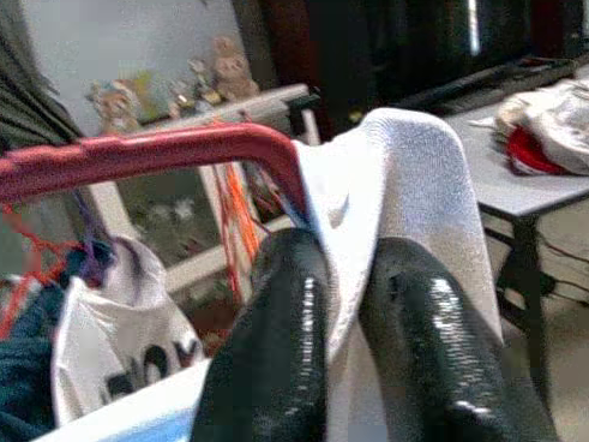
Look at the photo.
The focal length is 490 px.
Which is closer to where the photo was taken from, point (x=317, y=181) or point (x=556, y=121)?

Point (x=317, y=181)

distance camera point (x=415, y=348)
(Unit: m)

0.064 m

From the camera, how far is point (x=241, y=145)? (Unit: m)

0.089 m

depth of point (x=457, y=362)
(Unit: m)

0.061 m

